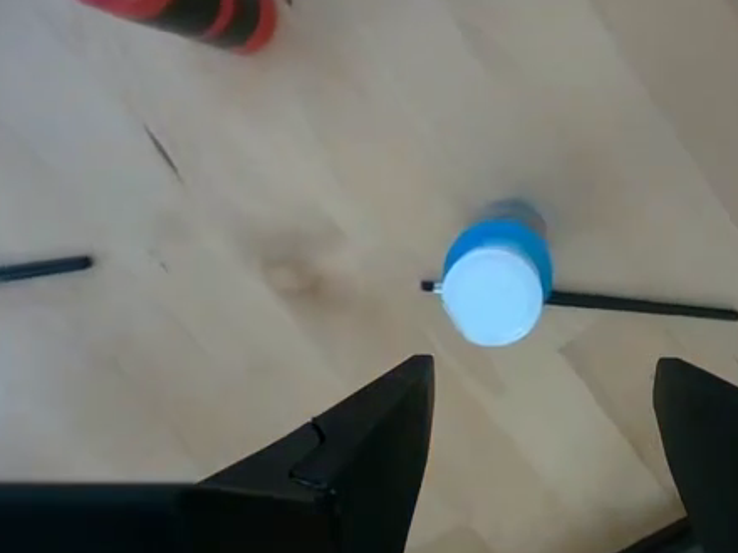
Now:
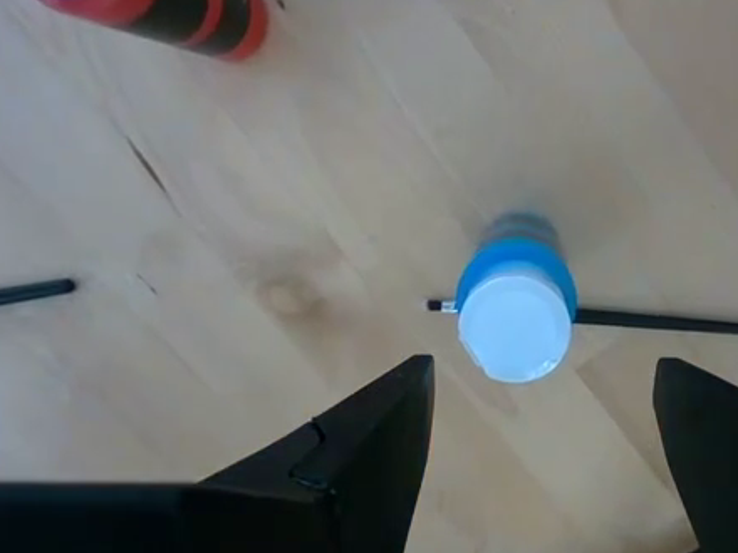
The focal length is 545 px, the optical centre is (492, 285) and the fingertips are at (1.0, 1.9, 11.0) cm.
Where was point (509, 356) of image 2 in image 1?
[486, 321]
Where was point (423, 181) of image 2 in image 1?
[418, 169]
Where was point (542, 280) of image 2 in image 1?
[519, 255]
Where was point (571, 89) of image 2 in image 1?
[557, 86]
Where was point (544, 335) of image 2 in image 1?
[517, 304]
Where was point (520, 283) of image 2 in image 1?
[498, 256]
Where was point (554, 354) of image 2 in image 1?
[527, 322]
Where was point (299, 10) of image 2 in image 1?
[305, 8]
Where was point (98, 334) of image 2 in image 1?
[111, 310]
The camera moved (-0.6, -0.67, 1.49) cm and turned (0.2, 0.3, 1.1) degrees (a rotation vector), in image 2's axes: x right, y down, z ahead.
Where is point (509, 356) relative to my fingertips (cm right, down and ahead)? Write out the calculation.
In image 1: (486, 321)
Lens distortion: small
With the camera's turn undone = (486, 321) rotated by (-0.2, -0.3, -1.1) degrees = (484, 323)
Shift in y = 323 - 356 = -33 px
Pixels from centre = 323 - 285 = 38 px
Depth = (focal length * move down - pixels from centre * move ahead) / shift = (545 * (-0.67) - 38 * 1.49) / (-33) = (-365.15 - 56.62) / (-33) = -421.77 / (-33) = 12.8 cm
Right of the camera = (x - centre x) * depth / focal length = (509 - 492) * 12.8 / 545 = 0.4 cm
Down from the camera = (y - centre y) * depth / focal length = (356 - 285) * 12.8 / 545 = 1.7 cm
Offset = (right, down, depth) - fingertips = (0.4, 1.7, 12.8) - (1.0, 1.9, 11.0) = (-0.6, -0.2, 1.8) cm
Between the fingers? no
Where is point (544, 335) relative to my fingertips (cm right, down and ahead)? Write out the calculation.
In image 1: (517, 304)
Lens distortion: small
With the camera's turn undone = (517, 304) rotated by (-0.2, -0.3, -1.1) degrees = (515, 305)
Shift in y = 305 - 335 = -30 px
Pixels from centre = 305 - 285 = 20 px
Depth = (focal length * move down - pixels from centre * move ahead) / shift = (545 * (-0.67) - 20 * 1.49) / (-30) = (-365.15 - 29.8) / (-30) = -394.95 / (-30) = 13.2 cm
Right of the camera = (x - centre x) * depth / focal length = (544 - 492) * 13.2 / 545 = 1.3 cm
Down from the camera = (y - centre y) * depth / focal length = (335 - 285) * 13.2 / 545 = 1.2 cm
Offset = (right, down, depth) - fingertips = (1.3, 1.2, 13.2) - (1.0, 1.9, 11.0) = (0.3, -0.7, 2.2) cm
Between the fingers? no
